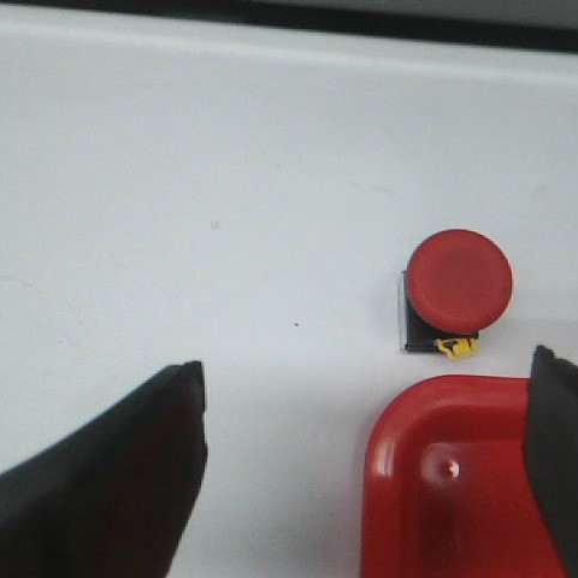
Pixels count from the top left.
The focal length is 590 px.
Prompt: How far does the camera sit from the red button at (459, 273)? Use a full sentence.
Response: The camera is separated from the red button at (459, 273) by 21.3 cm.

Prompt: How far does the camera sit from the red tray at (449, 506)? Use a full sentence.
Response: The camera is separated from the red tray at (449, 506) by 25.5 cm.

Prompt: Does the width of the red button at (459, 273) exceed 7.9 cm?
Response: No

